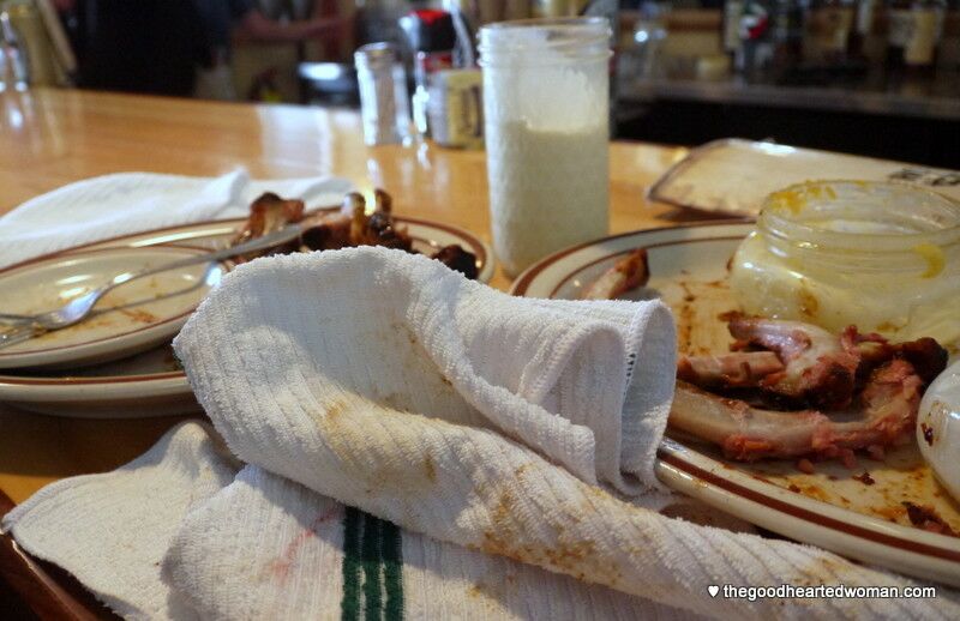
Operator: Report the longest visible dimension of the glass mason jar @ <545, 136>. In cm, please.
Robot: 13 cm, roughly.
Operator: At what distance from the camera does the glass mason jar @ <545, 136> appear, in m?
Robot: It's about 0.68 m away.
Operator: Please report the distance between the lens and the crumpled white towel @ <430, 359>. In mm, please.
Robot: About 483 mm from the camera.
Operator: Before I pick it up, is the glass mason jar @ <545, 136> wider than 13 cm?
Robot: No.
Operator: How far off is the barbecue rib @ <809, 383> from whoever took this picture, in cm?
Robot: 50 cm or so.
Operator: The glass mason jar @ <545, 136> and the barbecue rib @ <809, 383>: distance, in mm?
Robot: Around 240 mm, point to point.
